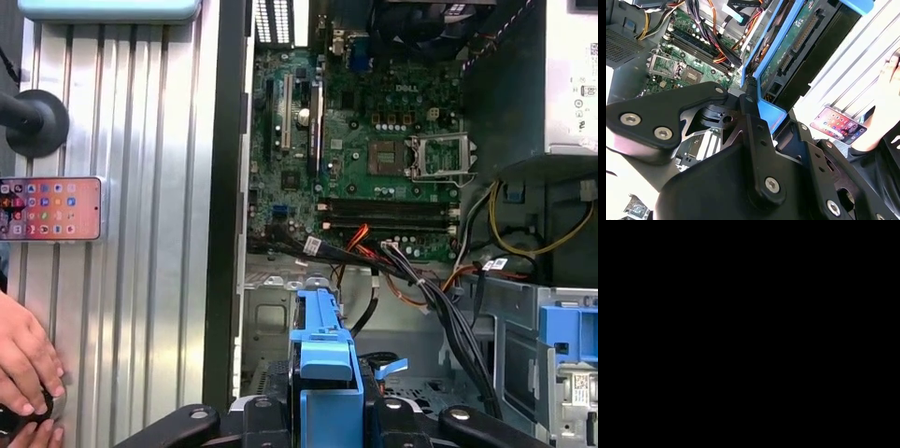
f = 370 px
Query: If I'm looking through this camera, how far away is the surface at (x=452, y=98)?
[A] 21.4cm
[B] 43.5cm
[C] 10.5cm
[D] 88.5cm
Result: [B]
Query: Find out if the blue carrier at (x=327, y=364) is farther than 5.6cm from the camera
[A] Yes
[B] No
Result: [A]
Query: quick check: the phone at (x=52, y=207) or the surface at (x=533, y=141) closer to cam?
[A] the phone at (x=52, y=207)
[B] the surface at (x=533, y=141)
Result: [B]
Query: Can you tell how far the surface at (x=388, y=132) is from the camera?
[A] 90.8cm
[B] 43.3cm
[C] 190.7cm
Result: [B]
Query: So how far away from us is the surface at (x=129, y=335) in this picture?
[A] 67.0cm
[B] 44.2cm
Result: [B]
